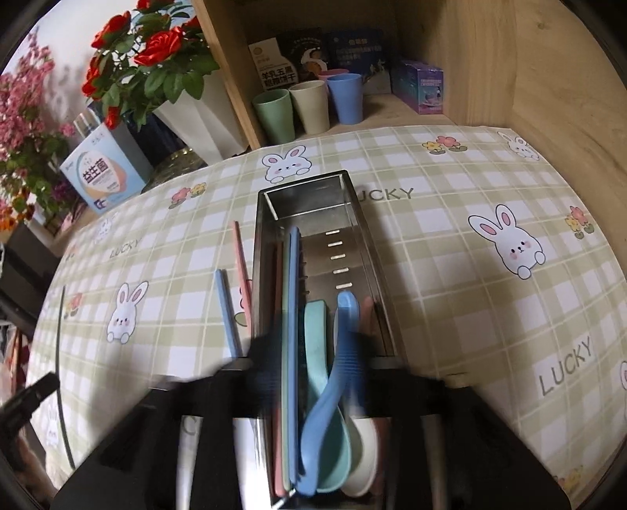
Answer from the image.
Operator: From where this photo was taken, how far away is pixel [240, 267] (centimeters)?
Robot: 24.2 centimetres
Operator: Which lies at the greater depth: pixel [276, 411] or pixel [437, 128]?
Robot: Pixel [437, 128]
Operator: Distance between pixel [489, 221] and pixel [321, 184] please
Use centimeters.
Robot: 19.2 centimetres
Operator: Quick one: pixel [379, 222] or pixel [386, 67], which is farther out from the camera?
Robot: Pixel [386, 67]
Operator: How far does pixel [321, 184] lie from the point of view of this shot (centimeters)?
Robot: 24.6 centimetres
